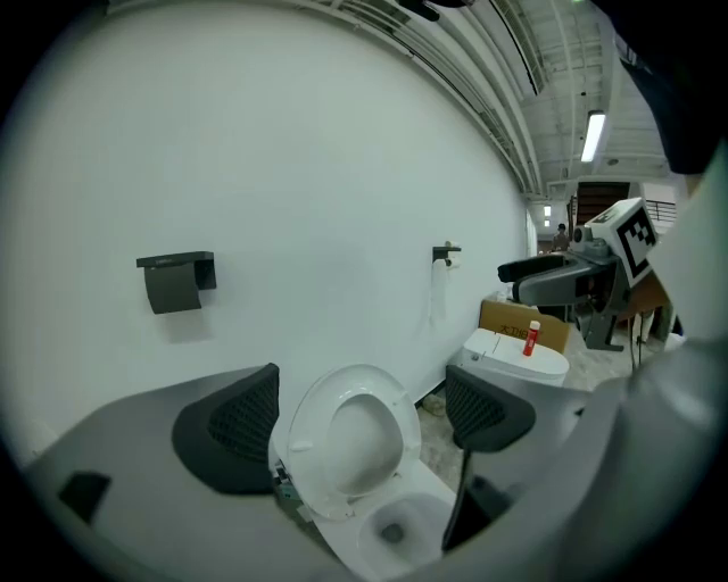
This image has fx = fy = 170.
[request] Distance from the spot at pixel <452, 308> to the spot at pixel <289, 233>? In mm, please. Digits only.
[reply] 1087
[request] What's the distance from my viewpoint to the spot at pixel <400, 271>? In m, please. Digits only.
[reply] 0.775
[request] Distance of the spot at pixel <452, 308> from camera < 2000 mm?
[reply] yes
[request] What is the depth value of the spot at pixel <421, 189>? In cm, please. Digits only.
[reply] 80.3
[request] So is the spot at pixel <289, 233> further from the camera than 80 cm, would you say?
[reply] no
